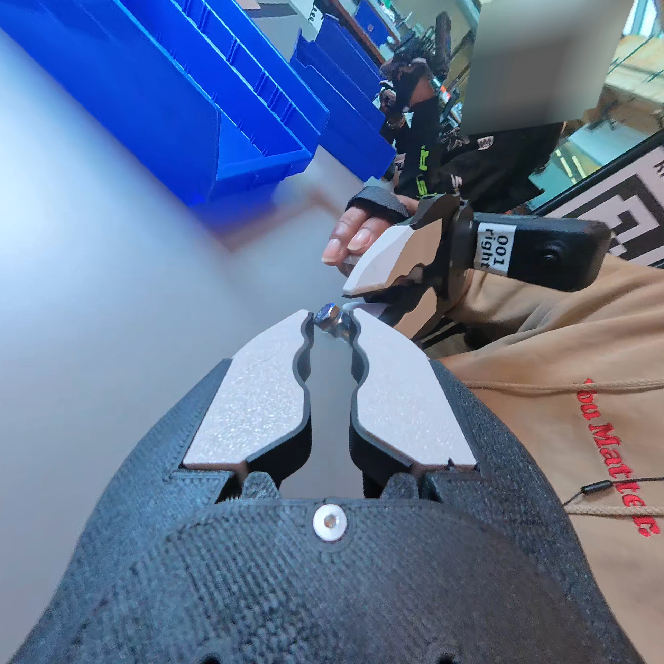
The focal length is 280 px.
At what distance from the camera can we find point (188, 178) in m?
0.249

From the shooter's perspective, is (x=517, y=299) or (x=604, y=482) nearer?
(x=604, y=482)

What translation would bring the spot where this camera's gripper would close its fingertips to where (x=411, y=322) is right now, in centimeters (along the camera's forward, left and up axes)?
(4.3, -5.4, -0.2)

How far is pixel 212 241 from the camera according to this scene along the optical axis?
0.275 metres

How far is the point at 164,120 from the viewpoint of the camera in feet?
0.732

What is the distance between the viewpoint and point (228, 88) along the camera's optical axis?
37.0cm

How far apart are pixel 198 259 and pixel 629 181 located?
818 millimetres

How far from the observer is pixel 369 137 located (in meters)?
0.602

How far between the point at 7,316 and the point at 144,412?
8.9 centimetres

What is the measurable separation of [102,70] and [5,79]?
0.249 ft

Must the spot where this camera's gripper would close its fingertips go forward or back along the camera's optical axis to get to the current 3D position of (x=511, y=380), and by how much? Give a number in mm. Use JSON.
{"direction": "forward", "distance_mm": 163}

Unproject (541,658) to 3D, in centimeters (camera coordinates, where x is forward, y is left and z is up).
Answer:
(3.7, -2.8, -4.3)

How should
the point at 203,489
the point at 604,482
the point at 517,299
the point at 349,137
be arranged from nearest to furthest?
the point at 203,489 → the point at 604,482 → the point at 517,299 → the point at 349,137

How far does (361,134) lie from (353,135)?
0.018m

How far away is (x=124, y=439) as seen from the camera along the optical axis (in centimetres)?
16.4

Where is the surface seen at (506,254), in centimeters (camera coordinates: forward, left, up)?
(21.4, -13.4, 6.0)

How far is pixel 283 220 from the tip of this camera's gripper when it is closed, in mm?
267

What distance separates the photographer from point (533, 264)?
0.657 feet

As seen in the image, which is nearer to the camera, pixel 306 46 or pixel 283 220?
pixel 283 220

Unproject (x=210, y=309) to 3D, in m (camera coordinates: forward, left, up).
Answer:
(0.238, 0.104, 0.019)

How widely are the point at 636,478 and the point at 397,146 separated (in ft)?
2.870

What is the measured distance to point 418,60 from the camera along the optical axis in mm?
667

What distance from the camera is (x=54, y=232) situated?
191mm

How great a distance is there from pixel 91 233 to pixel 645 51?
7.159m

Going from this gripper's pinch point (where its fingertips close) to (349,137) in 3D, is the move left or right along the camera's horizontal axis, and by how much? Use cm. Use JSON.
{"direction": "right", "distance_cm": 3.7}

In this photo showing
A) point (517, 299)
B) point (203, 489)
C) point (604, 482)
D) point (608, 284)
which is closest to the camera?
point (203, 489)

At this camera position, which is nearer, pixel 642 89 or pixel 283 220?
pixel 283 220
